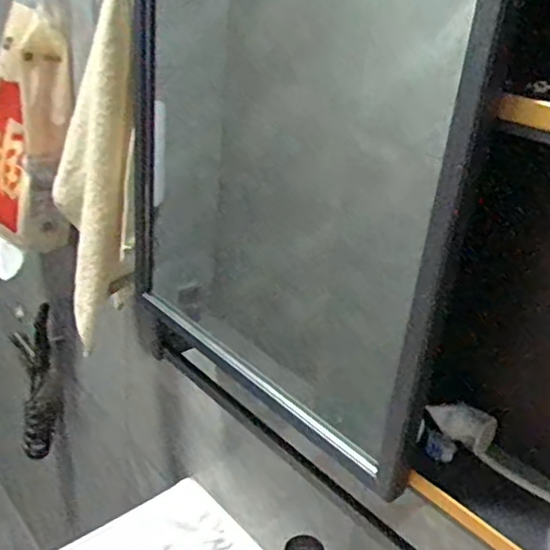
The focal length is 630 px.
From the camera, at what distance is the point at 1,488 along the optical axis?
1.872m

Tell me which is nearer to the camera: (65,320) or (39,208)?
(39,208)

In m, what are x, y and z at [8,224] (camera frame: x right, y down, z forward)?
(-0.449, -0.085, 1.075)

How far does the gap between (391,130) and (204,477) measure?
3.928 feet

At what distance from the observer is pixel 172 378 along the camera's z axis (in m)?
1.453

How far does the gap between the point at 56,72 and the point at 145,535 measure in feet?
2.186

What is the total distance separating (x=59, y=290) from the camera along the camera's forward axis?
4.018 ft

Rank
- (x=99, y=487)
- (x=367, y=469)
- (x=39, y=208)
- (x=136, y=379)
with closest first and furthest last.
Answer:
(x=367, y=469) → (x=39, y=208) → (x=136, y=379) → (x=99, y=487)

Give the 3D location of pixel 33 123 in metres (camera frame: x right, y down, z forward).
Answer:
(-0.369, -0.231, 0.970)

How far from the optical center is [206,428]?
1.510 meters

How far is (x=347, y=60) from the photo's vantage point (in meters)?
1.737

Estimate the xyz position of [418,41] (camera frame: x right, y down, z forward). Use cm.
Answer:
(37.2, -60.3, 160.6)

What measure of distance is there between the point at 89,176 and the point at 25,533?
142.7cm

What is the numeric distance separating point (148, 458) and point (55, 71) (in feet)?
3.107

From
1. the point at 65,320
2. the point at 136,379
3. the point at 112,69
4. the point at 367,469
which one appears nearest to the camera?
the point at 367,469

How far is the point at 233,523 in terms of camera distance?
898 mm

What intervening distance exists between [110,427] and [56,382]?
17.2cm

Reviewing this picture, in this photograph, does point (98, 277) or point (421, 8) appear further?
point (421, 8)

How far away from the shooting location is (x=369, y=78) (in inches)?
68.66

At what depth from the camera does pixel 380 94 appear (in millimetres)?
1740

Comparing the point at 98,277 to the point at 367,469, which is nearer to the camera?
the point at 367,469

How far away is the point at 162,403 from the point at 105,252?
77.3 cm

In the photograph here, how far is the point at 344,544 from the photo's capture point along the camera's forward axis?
0.715 meters
